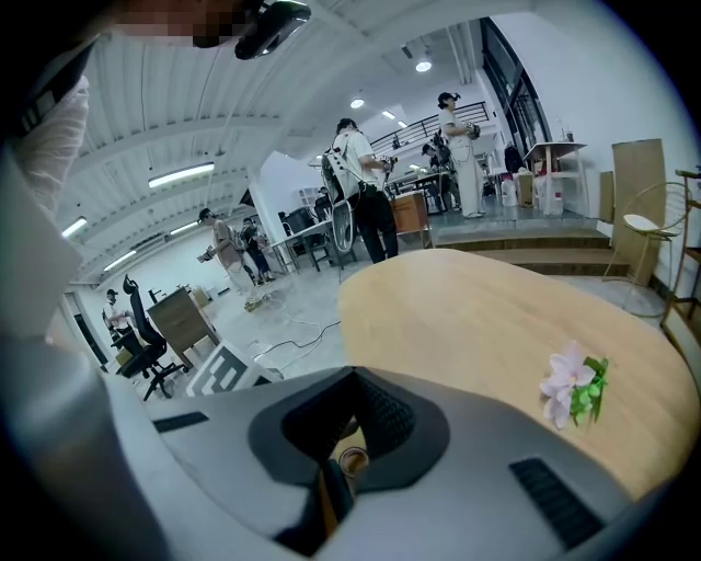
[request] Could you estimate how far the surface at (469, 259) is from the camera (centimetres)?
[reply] About 48.4 centimetres
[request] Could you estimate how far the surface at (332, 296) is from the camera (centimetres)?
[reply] About 176.8 centimetres
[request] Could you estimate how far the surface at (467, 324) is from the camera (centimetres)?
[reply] About 26.6 centimetres
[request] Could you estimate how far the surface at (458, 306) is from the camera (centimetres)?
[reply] About 31.8 centimetres
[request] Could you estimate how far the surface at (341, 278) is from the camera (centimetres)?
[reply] About 219.1 centimetres
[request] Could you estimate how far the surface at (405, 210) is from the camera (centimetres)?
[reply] About 155.4 centimetres
